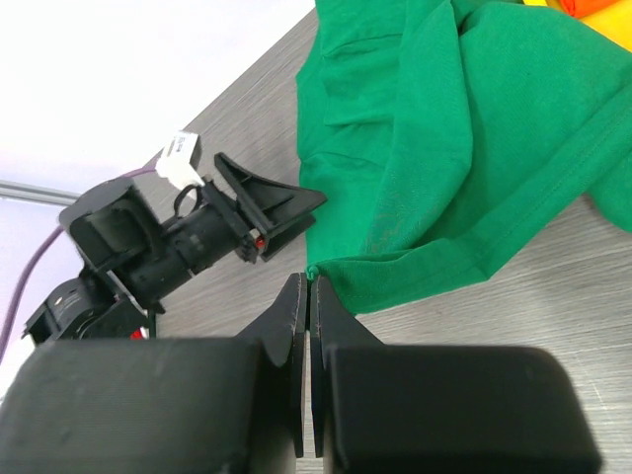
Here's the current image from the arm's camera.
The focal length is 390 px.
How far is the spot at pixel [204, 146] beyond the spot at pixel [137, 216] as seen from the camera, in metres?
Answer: 0.341 meters
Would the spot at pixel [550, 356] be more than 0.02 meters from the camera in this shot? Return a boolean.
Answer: true
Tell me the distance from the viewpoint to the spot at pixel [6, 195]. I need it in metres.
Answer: 0.825 meters
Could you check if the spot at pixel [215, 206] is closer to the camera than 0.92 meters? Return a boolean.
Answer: true
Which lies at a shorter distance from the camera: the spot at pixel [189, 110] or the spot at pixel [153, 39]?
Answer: the spot at pixel [153, 39]
